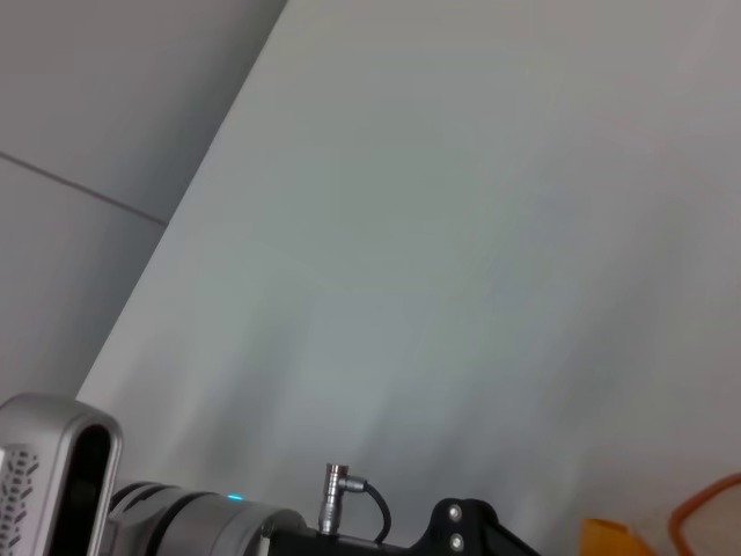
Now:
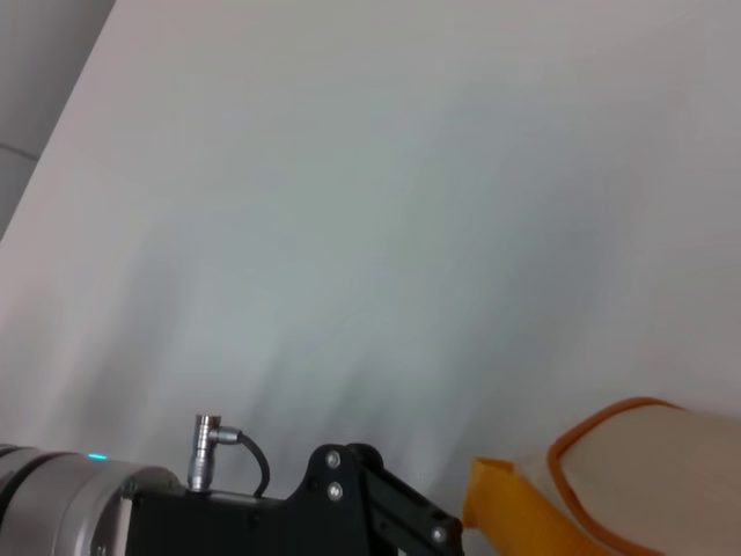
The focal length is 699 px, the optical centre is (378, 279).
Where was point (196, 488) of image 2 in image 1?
[326, 531]
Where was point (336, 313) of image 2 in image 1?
[447, 373]
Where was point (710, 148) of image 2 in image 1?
out of view
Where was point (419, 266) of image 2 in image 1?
[527, 333]
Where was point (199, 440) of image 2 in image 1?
[329, 487]
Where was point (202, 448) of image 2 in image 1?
[331, 495]
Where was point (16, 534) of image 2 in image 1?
out of view
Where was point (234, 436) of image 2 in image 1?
[361, 485]
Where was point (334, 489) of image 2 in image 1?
[456, 540]
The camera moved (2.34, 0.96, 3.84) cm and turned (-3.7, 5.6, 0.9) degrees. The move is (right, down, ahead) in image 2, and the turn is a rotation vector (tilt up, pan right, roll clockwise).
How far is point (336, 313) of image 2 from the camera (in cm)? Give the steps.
In image 1: (447, 373)
Lens distortion: small
Corrected for the turn = (447, 373) rotated by (3.7, -5.6, -0.9) degrees = (379, 326)
Shift in x = 379 − 336 = 43 px
Pixels from centre = 379 − 378 = 1 px
Depth = (focal length × move right − pixels from centre × move ahead) ÷ shift = (699 × 2.34 − 1 × 3.84) ÷ 43 = (1635.66 − 3.84) ÷ 43 = 1631.82 ÷ 43 = 37.9 cm
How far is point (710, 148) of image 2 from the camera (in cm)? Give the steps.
In image 1: out of view, so can't triangulate
Depth ≈ 29.1 cm
